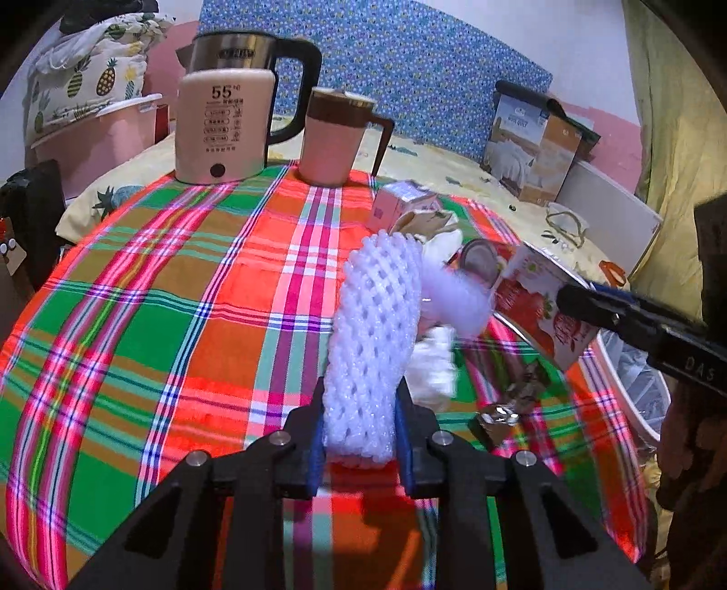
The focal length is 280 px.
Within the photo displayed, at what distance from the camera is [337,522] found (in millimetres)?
99

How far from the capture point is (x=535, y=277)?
0.142 metres

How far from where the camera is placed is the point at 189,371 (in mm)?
133

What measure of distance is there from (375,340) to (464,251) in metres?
0.191

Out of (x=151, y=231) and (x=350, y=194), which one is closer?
(x=151, y=231)

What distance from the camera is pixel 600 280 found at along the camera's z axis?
700 millimetres

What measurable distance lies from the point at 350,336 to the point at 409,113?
150.6cm

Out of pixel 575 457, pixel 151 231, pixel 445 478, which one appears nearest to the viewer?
pixel 445 478

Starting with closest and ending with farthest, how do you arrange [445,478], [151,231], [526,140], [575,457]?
1. [445,478]
2. [575,457]
3. [151,231]
4. [526,140]

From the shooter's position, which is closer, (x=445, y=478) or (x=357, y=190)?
(x=445, y=478)

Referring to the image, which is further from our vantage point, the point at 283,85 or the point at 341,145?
the point at 283,85

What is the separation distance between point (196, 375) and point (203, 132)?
30.1 centimetres

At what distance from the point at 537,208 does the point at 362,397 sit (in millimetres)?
1400

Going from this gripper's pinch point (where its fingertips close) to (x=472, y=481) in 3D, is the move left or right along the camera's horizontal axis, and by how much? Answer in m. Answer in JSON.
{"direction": "right", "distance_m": 0.028}

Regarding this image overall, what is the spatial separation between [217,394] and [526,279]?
0.188 metres

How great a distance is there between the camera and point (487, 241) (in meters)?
0.231

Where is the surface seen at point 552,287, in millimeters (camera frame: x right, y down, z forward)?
(112, -15, 135)

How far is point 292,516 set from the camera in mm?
97

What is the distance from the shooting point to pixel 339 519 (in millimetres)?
101

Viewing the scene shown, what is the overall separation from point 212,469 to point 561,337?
178 mm

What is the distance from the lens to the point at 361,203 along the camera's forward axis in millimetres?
338

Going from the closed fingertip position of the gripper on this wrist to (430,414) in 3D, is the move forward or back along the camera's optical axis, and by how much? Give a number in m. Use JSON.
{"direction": "back", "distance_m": 0.043}

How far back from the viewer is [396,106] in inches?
44.42

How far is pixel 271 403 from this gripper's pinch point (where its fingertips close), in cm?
4.8

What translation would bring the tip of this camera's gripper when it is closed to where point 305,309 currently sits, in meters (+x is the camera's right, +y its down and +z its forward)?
(-0.037, -0.037, 0.057)

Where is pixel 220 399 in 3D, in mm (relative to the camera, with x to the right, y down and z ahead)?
(-73, 45, 128)

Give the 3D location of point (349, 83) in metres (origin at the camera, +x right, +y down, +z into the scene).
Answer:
(-0.052, -1.111, 1.019)
